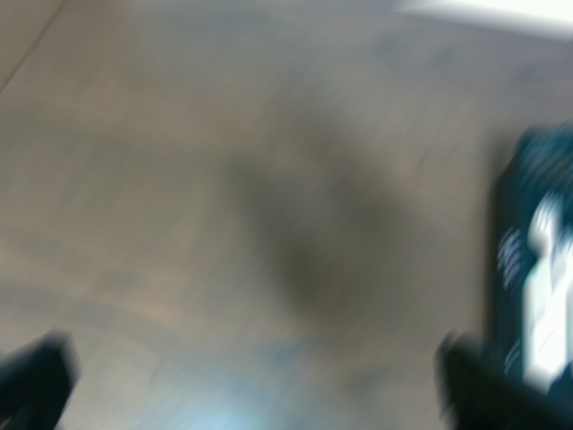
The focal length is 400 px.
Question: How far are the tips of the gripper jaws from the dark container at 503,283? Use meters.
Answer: About 0.410 meters

